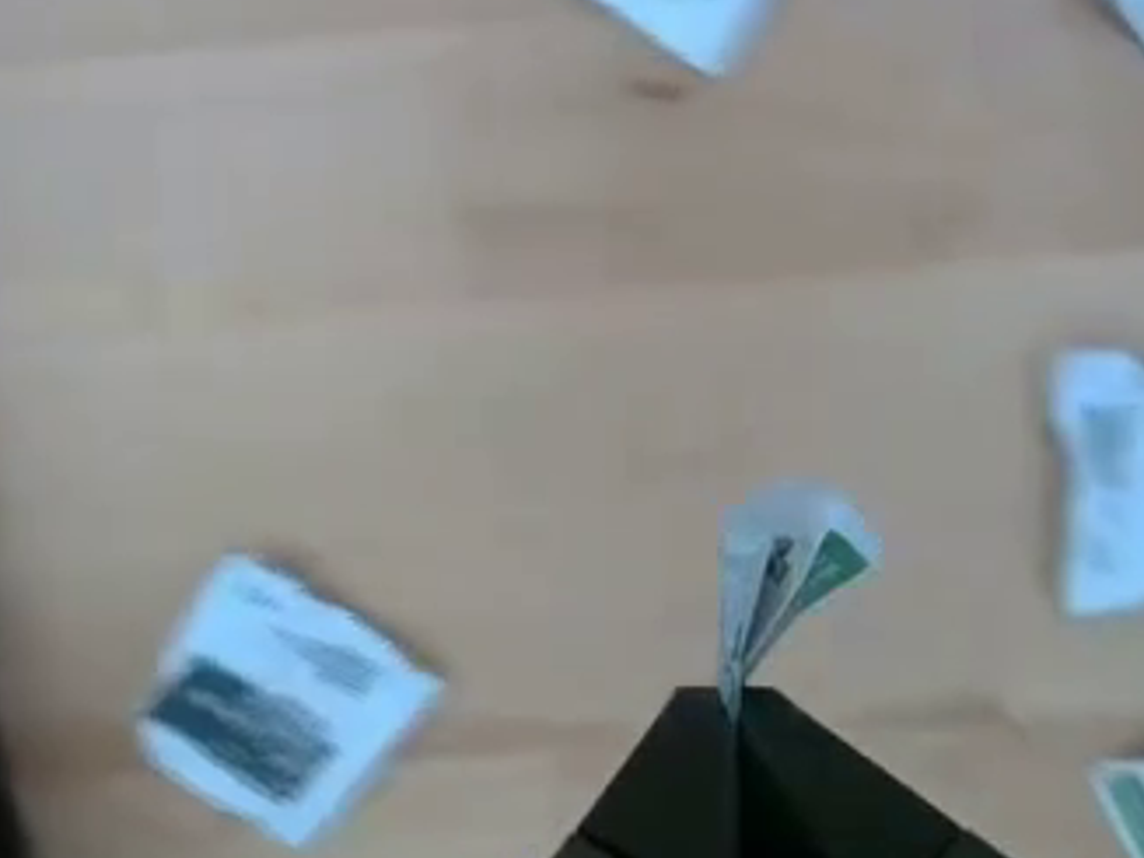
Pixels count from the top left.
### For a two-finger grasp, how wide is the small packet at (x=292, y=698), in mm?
48 millimetres

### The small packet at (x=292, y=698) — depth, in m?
It's 0.229 metres away.

